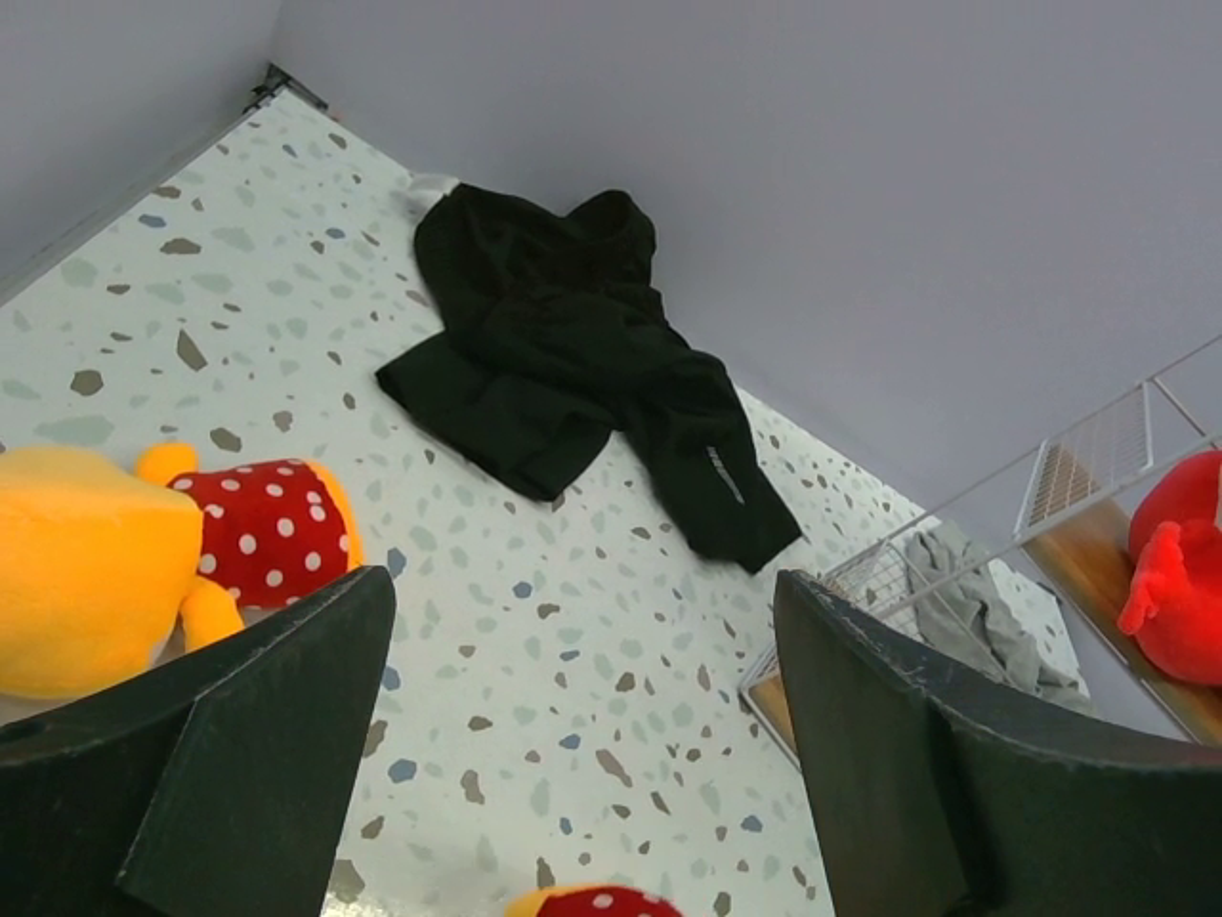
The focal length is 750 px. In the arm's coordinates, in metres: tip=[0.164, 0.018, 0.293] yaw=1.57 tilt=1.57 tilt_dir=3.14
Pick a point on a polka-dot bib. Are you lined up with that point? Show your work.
Polka-dot bib: at (273, 549)
Going straight down, the gripper lands at: (246, 879)
Gap right in the image ≈ -0.042 m (measured in the arm's xy plane; from this camera angle, the point appears right of the landing spot)
Gap up in the image ≈ 0.122 m
Image right, in the arm's axes = (cos(yaw), sin(yaw)) = (cos(1.57), sin(1.57)) = (0.001, 1.000)
Image up, in the arm's axes = (-sin(yaw), cos(yaw)) = (-1.000, 0.001)
Move = gap right * image right + gap up * image up = -0.042 * (0.001, 1.000) + 0.122 * (-1.000, 0.001) = (-0.122, -0.042) m
Goal = tip + move = (0.164, 0.018) + (-0.122, -0.042) = (0.042, -0.024) m
Length of the move = sqrt((-0.122)^2 + (-0.042)^2) = 0.129 m
Lined up (within 0.02 m)? 0.129 >= 0.02, so no
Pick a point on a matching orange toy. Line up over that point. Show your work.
Matching orange toy: at (1173, 610)
Going straight down, the gripper lands at: (246, 879)
Gap right in the image ≈ 0.343 m
Gap up in the image ≈ 0.107 m
Image right, in the arm's axes = (cos(yaw), sin(yaw)) = (cos(1.57), sin(1.57)) = (0.001, 1.000)
Image up, in the arm's axes = (-sin(yaw), cos(yaw)) = (-1.000, 0.001)
Move = gap right * image right + gap up * image up = 0.343 * (0.001, 1.000) + 0.107 * (-1.000, 0.001) = (-0.107, 0.343) m
Goal = tip + move = (0.164, 0.018) + (-0.107, 0.343) = (0.057, 0.361) m
Length of the move = sqrt((-0.107)^2 + 0.343^2) = 0.359 m
Lined up before the move (within 0.02 m)? 0.359 >= 0.02, so no
